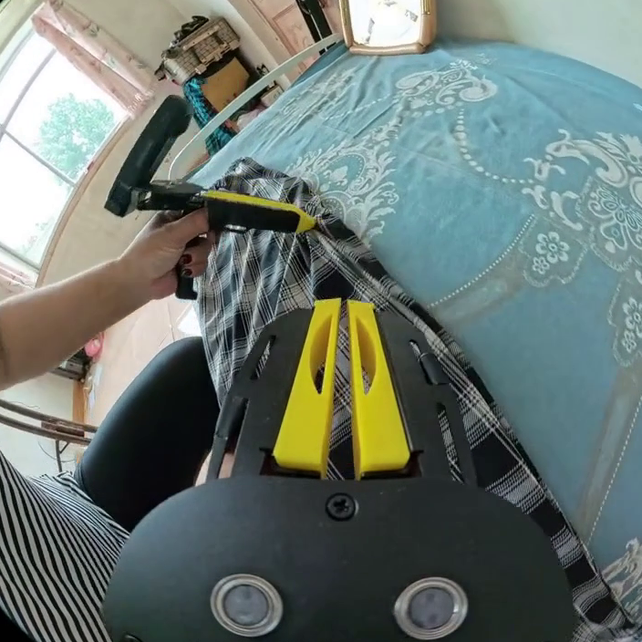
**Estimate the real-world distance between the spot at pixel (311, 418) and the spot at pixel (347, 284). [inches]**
6.6 inches.

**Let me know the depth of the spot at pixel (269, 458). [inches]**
2.5 inches.

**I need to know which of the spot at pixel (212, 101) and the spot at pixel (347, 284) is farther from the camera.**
The spot at pixel (212, 101).

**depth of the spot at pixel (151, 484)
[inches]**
9.7 inches.

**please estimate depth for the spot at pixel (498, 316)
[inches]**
6.4 inches.

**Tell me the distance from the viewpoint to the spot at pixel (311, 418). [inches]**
2.7 inches.

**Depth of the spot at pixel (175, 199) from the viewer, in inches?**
7.9 inches.

